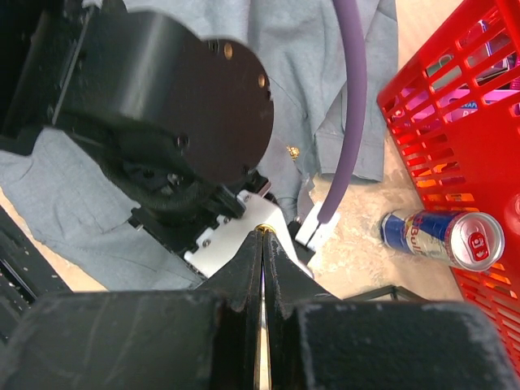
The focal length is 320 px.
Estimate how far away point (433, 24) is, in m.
0.42
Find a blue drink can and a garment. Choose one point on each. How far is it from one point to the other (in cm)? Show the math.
Blue drink can: at (442, 238), depth ≈ 28.2 cm
Garment: at (73, 211), depth ≈ 34.5 cm
Difference across the image ≈ 36.7 cm
Depth difference = 34.5 - 28.2 = 6.3 cm
Total distance = √(difference across the image² + depth difference²) = √(36.7² + 6.3²) = 37.2 cm
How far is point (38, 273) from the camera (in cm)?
35.5
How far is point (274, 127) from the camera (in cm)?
35.9
